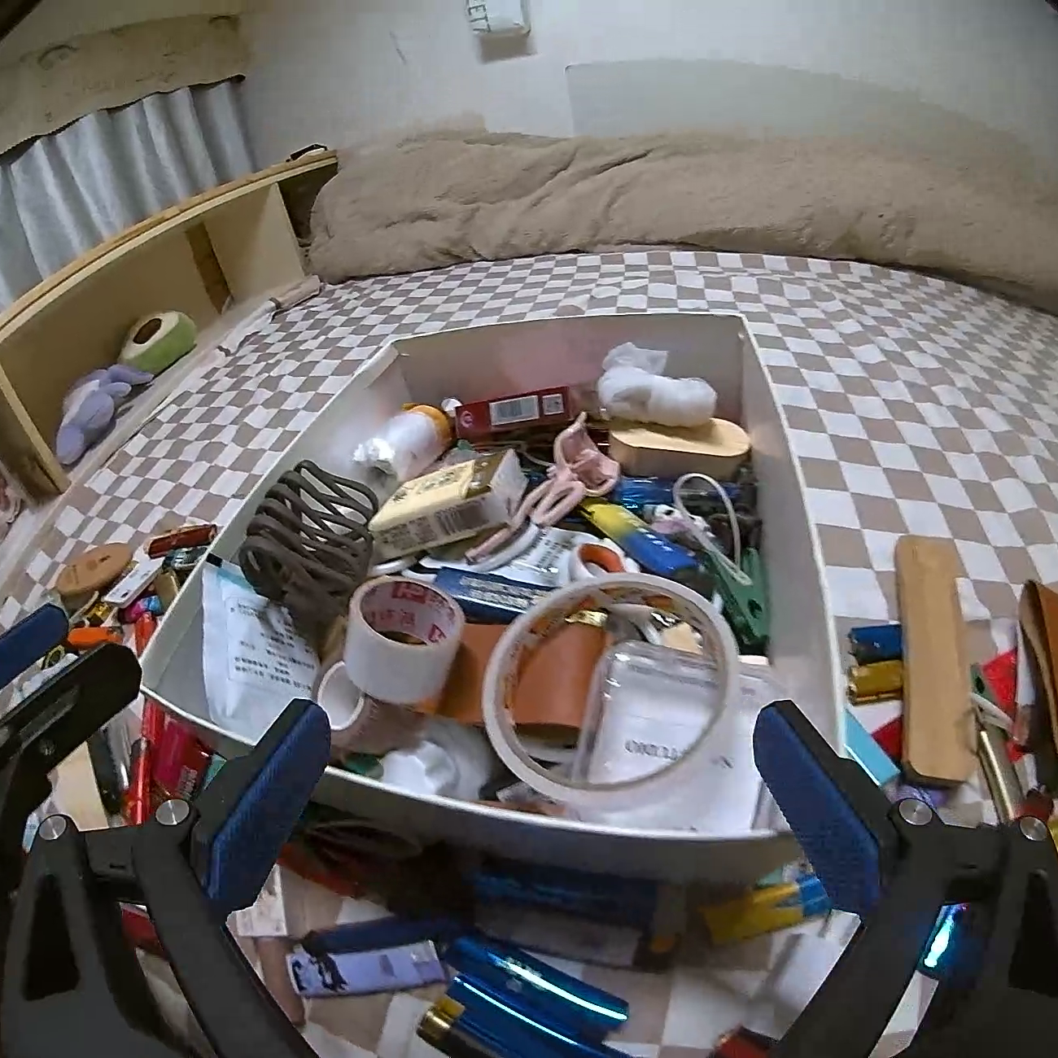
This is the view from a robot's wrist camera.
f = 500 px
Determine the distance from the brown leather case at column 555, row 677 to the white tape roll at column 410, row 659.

5cm

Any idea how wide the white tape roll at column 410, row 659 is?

4cm

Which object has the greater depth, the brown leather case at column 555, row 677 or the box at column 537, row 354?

the box

